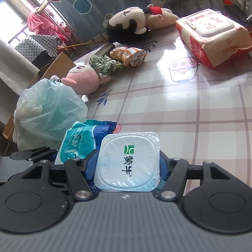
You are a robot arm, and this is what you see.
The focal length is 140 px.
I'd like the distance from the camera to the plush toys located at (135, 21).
From the lens, the plush toys located at (135, 21) are about 33.2 cm away.
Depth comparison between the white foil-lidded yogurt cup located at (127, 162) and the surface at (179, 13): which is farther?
Seen from the camera, of the white foil-lidded yogurt cup located at (127, 162) and the surface at (179, 13) the further one is the surface at (179, 13).
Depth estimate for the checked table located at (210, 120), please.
By my estimate, the checked table located at (210, 120) is 17.2 cm from the camera.
